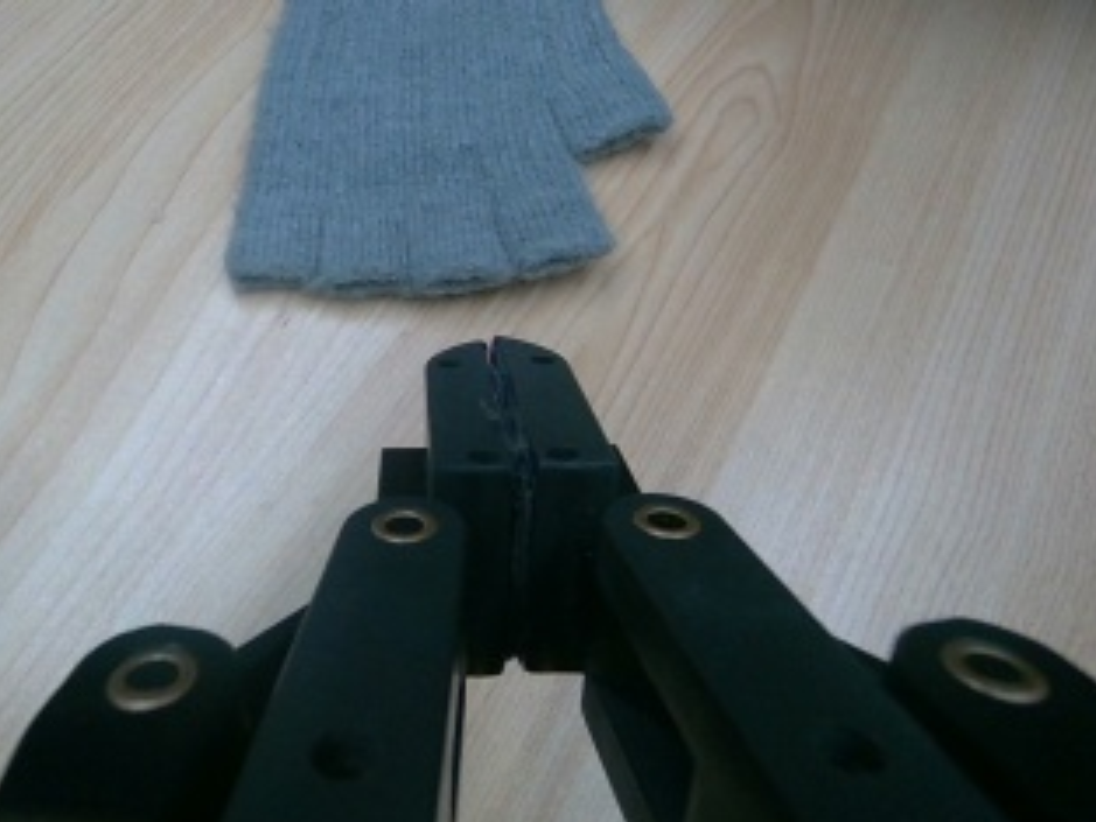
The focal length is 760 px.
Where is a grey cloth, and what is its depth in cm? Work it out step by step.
Pixel: (439, 103)
Edges: (253, 148), (614, 148)
Span in the image = 614 - 253 = 361 px
Actual span ≈ 9.5 cm
Distance from the camera = focal length · actual span / span in the image = 760 · 9.5 / 361 = 20.0 cm
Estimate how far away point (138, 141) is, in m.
0.21
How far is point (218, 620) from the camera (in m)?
0.15
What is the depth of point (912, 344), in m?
0.18
